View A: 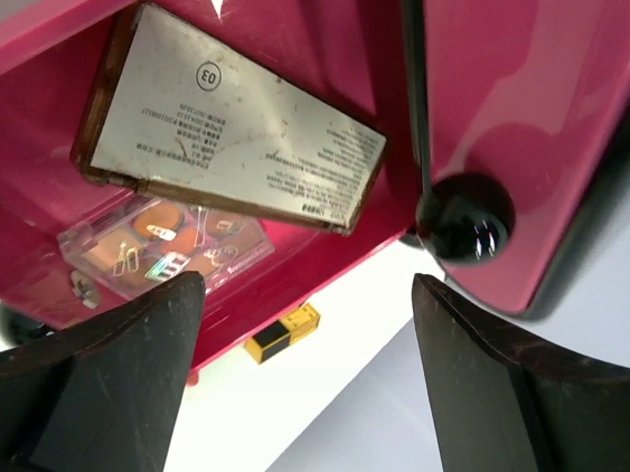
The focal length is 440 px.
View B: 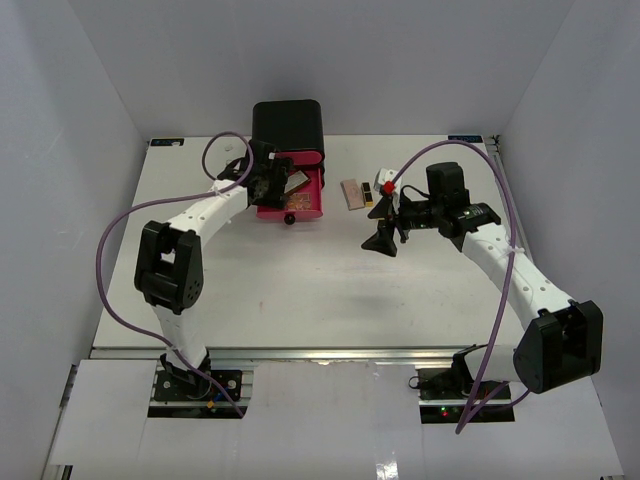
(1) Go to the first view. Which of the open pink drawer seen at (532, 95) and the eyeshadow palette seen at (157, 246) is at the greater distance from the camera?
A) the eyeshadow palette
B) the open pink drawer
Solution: A) the eyeshadow palette
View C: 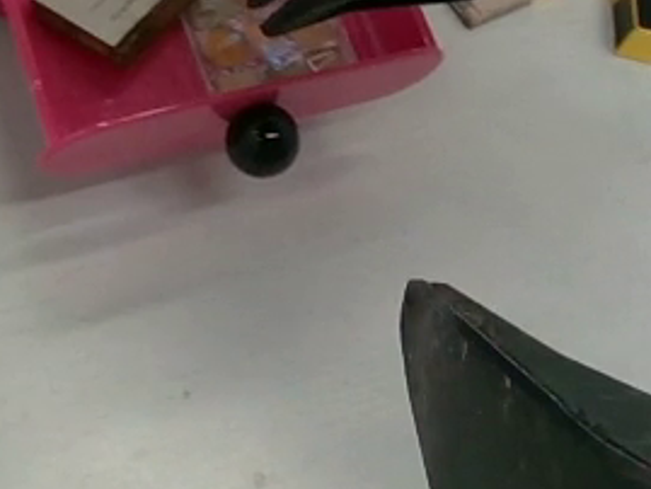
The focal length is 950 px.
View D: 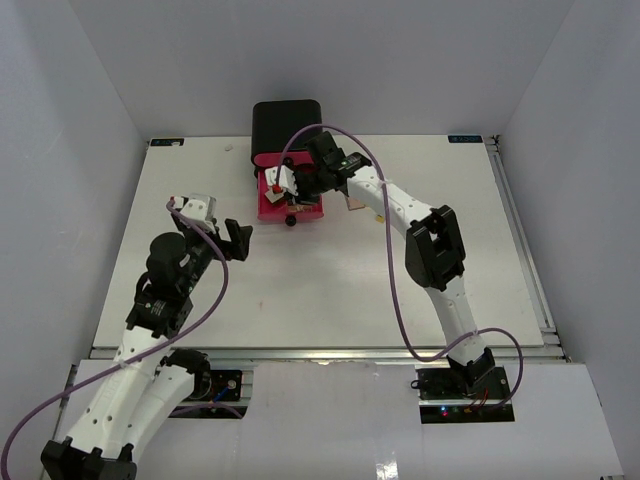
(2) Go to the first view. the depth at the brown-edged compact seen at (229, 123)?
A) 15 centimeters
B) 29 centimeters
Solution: A) 15 centimeters
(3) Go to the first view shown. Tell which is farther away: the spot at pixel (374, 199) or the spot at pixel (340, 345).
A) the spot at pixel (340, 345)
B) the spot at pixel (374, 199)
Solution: A) the spot at pixel (340, 345)
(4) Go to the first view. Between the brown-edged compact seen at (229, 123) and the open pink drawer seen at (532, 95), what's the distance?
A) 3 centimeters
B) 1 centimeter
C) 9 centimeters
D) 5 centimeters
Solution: C) 9 centimeters
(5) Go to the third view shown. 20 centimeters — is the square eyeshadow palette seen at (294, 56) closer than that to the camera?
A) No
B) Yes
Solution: A) No
